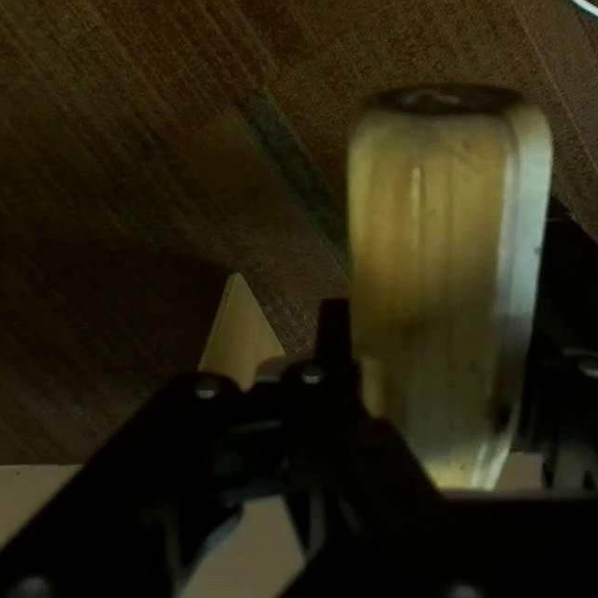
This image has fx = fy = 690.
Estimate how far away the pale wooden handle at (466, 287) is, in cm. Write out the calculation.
Physical span ≈ 3.5 cm
Opposite edges: (350, 278), (536, 293)
Span in pixels = √((536 - 350)² + (293 - 278)²) = 187 px
Depth = focal length × physical span / span in pixels = 690 × 3.5 / 187 = 12.9 cm
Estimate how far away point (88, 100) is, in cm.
97.4
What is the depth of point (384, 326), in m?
0.132
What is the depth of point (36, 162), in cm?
101.1
